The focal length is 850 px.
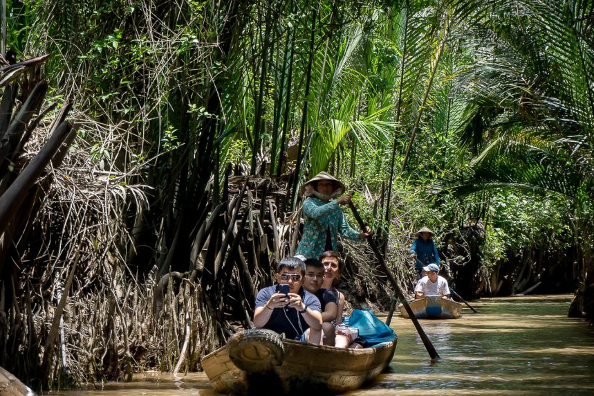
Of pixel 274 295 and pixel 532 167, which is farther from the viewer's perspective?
pixel 532 167

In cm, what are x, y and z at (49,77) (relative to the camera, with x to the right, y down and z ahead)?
(-242, -117, 833)

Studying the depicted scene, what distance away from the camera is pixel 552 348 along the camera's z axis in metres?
10.1

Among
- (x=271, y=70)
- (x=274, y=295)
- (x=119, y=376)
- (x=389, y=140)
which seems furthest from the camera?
(x=389, y=140)

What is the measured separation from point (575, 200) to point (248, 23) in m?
8.33

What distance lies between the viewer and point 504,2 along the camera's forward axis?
12.6 metres

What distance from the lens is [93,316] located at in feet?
23.4

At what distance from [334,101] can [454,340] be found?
13.7 feet

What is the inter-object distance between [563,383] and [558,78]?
735cm

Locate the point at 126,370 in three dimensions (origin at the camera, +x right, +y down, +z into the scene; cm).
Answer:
(-151, 153, 758)

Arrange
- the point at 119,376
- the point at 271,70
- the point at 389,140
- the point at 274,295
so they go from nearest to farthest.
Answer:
the point at 274,295
the point at 119,376
the point at 271,70
the point at 389,140

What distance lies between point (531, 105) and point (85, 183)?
10251 millimetres

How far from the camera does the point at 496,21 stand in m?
13.5

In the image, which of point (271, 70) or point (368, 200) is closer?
point (271, 70)

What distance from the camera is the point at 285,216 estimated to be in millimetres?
10572

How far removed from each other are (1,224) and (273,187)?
543cm

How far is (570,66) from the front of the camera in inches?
520

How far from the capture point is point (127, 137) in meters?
7.84

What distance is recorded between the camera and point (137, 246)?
876 cm

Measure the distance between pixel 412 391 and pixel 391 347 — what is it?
1018 millimetres

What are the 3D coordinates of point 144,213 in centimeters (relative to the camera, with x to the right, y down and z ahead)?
(-158, 16, 881)

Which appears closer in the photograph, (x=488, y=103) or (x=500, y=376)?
(x=500, y=376)

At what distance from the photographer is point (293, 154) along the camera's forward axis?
1493 cm
